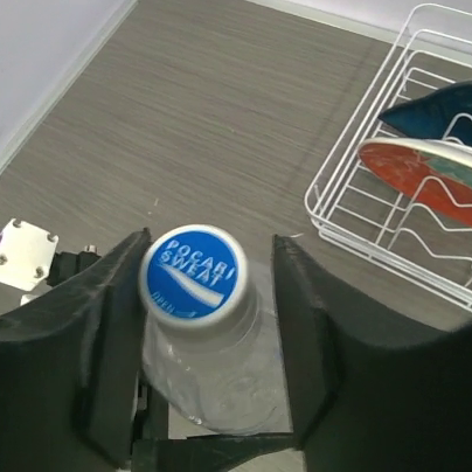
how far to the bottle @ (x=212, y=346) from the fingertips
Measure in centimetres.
3.5 cm.
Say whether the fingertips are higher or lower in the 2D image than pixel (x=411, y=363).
Higher.
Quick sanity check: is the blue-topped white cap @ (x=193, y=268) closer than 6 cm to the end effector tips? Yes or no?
Yes.
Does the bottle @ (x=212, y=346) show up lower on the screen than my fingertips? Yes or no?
Yes.
